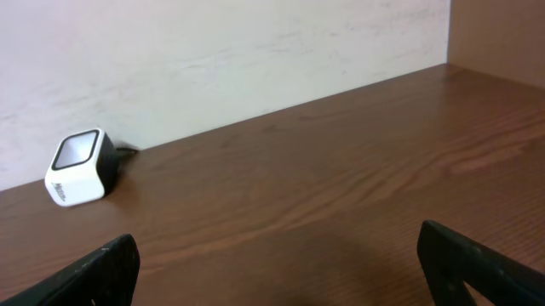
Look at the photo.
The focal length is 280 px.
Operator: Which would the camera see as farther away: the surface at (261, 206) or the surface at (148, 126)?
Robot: the surface at (148, 126)
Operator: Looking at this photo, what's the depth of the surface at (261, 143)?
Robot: 50.4 cm
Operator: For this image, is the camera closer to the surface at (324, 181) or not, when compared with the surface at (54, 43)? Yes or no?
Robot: yes
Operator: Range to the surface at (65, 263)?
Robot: 34.7 cm
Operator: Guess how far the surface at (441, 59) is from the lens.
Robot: 62.7 cm
